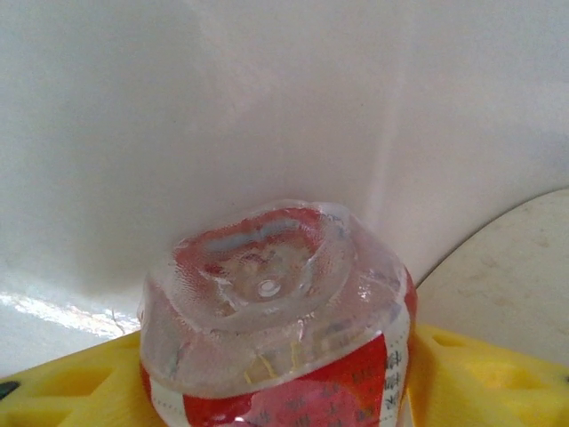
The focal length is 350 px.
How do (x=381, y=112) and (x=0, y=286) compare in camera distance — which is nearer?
(x=0, y=286)

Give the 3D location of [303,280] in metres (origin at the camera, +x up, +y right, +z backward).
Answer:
(-0.015, 0.004, -0.076)

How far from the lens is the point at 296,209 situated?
3.82 inches

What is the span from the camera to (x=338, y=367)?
0.063 metres

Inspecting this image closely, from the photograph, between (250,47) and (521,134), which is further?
(521,134)

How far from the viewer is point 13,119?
7.5cm

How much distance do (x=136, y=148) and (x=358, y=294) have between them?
6.3cm

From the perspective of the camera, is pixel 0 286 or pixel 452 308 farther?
pixel 452 308

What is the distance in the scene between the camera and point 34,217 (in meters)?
0.084

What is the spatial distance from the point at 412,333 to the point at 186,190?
0.066 meters

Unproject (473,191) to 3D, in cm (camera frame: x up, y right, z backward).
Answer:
(0.8, 7.4, -13.6)

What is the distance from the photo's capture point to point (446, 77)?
111mm

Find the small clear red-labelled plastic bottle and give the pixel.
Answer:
[276, 320]

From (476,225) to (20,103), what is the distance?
0.156m

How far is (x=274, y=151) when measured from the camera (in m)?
0.100

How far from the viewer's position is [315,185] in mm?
110

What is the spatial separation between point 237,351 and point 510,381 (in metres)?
0.055

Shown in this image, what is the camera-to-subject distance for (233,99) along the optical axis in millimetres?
90
